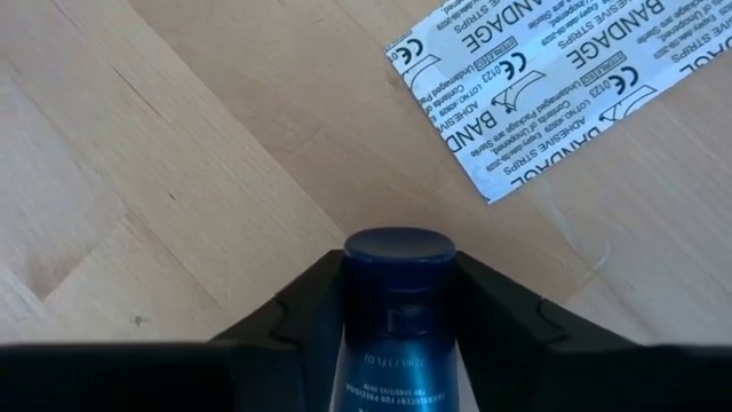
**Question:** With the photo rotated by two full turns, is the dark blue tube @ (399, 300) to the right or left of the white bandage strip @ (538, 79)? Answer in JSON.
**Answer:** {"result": "left"}

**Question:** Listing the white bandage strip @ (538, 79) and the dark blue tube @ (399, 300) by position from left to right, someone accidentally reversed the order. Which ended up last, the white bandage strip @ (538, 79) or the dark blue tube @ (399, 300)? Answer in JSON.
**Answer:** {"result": "the dark blue tube"}

